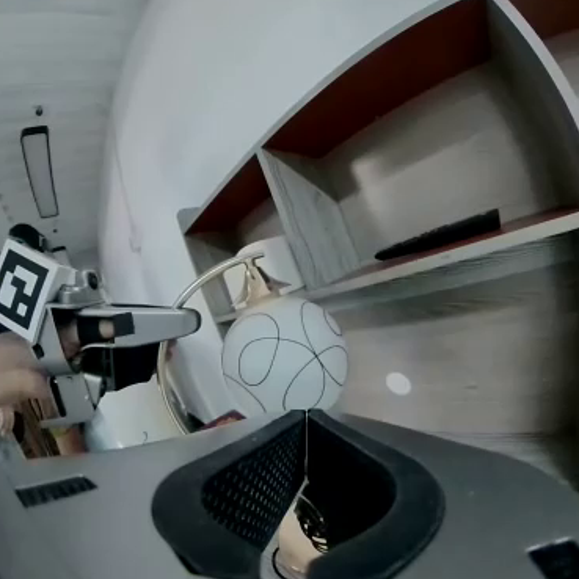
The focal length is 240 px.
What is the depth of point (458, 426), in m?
0.36
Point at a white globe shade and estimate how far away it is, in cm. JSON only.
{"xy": [283, 350], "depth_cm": 19.8}
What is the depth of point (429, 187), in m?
0.30
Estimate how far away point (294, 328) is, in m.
0.21
